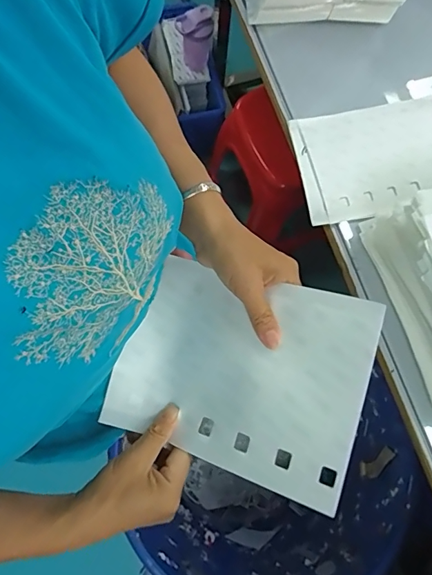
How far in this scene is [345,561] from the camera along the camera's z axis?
758mm

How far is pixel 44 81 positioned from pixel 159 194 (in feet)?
0.336

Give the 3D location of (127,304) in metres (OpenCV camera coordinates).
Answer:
(-0.066, 0.013, 0.321)

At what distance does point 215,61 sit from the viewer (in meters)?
1.229

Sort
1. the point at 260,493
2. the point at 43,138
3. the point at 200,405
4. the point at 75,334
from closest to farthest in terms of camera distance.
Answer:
the point at 43,138
the point at 75,334
the point at 200,405
the point at 260,493

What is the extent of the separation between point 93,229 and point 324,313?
201 mm

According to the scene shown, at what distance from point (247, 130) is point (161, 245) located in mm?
747

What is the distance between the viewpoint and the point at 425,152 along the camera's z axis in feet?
2.071

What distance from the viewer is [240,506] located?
1060 millimetres

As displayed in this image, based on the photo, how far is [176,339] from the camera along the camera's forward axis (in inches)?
16.12

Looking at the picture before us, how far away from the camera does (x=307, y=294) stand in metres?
0.365

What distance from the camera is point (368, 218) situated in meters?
0.610

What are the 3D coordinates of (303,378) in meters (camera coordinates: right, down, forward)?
(0.073, 0.077, 0.358)

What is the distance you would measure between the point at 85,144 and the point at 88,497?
27.5 cm

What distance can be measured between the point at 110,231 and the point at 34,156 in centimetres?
6.4

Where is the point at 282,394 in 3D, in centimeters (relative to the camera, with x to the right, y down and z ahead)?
(5.6, 9.1, 36.1)

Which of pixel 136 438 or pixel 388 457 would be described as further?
pixel 388 457

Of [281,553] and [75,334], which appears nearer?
[75,334]

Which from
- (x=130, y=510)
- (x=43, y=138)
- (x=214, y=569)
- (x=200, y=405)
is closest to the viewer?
(x=43, y=138)

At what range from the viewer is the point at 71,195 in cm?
24.6

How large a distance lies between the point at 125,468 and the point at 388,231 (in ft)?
1.340

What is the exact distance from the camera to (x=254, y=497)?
1.082 m

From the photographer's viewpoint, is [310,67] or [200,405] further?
[310,67]
